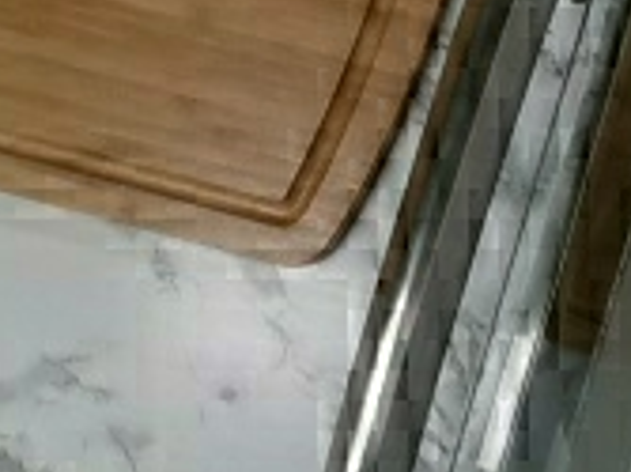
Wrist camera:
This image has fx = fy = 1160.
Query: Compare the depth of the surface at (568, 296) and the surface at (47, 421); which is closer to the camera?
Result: surface at (568, 296)
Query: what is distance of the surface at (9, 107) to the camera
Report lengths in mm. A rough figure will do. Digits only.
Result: 458
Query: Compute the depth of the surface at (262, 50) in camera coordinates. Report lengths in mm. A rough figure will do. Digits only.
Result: 445
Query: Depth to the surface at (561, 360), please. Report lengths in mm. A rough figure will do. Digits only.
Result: 399
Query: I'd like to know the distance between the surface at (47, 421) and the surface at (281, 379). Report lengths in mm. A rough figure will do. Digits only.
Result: 96
